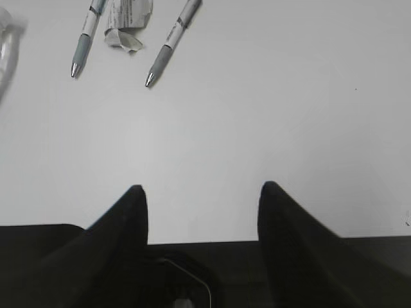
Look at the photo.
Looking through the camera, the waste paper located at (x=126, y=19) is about 0.37 m away.
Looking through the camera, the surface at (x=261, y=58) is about 0.37 m away.
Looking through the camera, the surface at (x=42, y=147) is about 0.36 m away.
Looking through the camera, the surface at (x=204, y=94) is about 0.36 m away.
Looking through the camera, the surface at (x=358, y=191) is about 0.33 m away.
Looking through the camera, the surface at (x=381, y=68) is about 0.36 m away.
